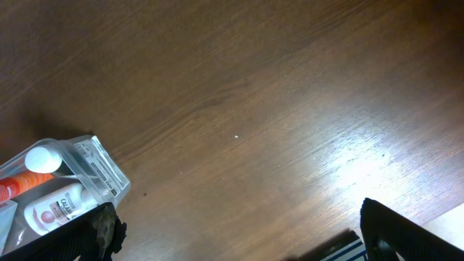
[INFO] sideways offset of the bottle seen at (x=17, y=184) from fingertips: left by 27.7 centimetres
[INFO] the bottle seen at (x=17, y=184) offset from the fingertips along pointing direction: 17.1 centimetres
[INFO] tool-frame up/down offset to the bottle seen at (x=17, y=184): down by 11.9 centimetres
